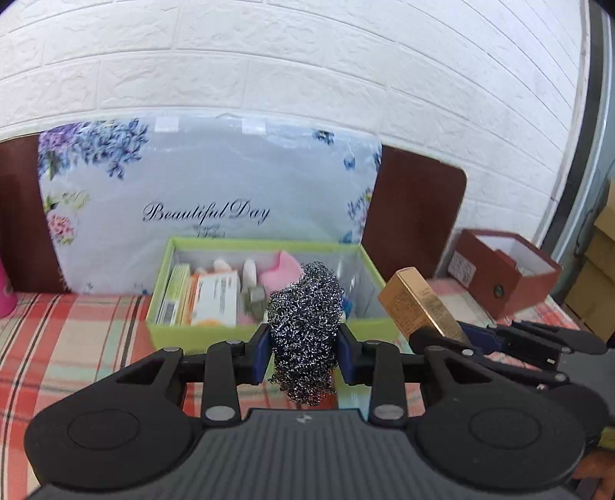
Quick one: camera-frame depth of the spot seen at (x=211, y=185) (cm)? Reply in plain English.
It's about 33.9 centimetres away.
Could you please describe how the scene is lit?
Brightly and fairly evenly lit
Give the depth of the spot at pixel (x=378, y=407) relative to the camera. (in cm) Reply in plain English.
Looks like 6.1 centimetres.
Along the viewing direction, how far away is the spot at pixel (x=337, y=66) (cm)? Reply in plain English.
About 31.9 centimetres.
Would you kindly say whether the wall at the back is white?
Yes, it is white.
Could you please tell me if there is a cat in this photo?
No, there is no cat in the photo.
